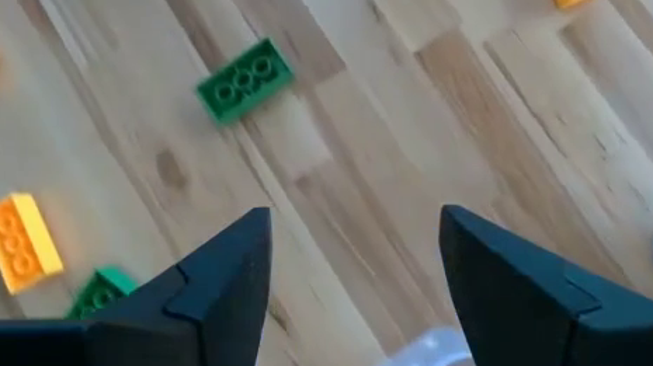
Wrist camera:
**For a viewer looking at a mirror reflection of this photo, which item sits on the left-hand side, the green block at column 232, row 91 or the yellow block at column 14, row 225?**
the green block

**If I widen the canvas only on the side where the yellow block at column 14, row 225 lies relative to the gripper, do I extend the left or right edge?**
left

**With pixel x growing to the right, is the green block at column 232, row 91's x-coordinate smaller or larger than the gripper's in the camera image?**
smaller

